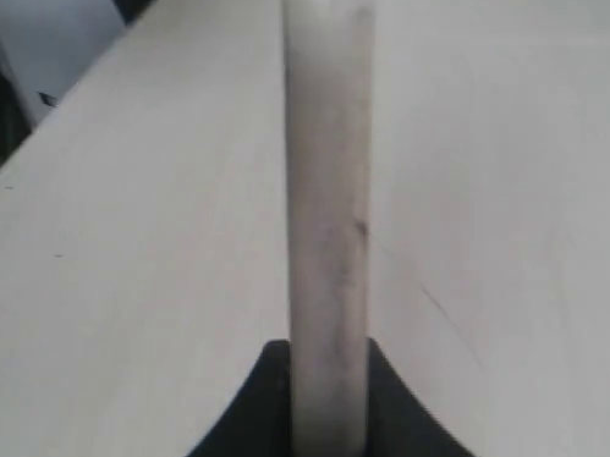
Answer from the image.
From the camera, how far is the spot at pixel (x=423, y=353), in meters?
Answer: Approx. 0.329m.
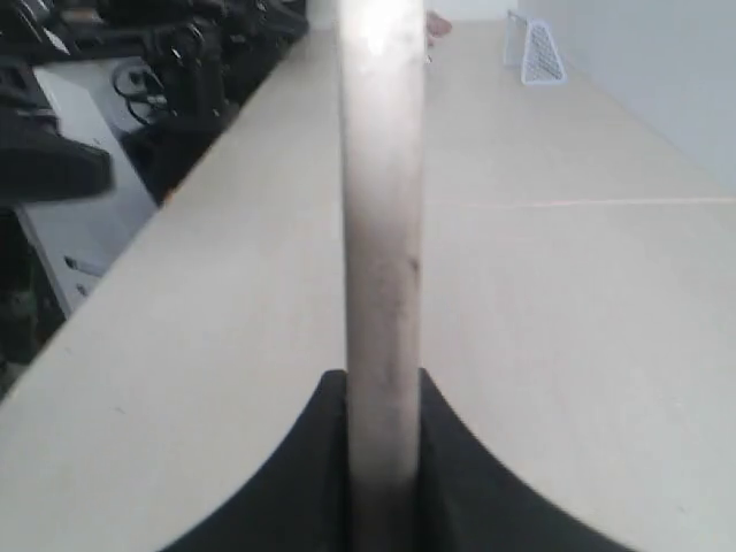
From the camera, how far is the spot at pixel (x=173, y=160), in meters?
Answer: Approx. 1.135m.
